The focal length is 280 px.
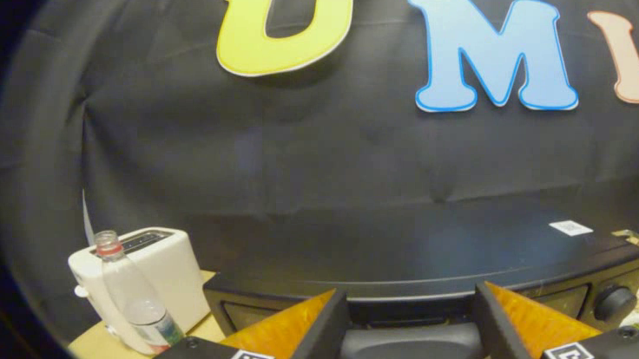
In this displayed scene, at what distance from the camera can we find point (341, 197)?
502 millimetres

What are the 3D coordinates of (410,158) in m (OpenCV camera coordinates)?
(0.158, -0.042, 0.467)

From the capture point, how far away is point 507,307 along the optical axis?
3.76 inches

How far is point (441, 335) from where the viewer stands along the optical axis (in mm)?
113

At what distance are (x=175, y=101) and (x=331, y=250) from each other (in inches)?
21.21

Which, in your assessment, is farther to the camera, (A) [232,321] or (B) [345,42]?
(B) [345,42]

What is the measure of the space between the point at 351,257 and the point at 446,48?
0.459 metres

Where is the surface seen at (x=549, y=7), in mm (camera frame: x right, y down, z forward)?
(499, -476, 361)

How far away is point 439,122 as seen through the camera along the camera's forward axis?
0.449m

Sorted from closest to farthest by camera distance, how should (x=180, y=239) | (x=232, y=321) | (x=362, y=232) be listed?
(x=232, y=321)
(x=362, y=232)
(x=180, y=239)

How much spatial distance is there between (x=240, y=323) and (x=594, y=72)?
80.3 cm

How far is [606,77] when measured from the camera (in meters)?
0.339

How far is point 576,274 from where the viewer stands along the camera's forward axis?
118 mm

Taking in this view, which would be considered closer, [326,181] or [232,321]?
[232,321]

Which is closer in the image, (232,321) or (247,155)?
(232,321)

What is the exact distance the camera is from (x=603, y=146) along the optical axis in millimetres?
359

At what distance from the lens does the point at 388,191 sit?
481 millimetres

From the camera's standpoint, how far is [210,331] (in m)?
0.398

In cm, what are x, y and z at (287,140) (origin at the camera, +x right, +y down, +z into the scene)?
(-6.1, -8.2, 51.7)

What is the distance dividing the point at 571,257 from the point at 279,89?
0.526m

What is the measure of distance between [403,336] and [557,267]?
0.128 m

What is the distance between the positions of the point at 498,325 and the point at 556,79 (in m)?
0.589

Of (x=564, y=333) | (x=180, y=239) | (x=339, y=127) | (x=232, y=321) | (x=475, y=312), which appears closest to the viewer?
(x=564, y=333)
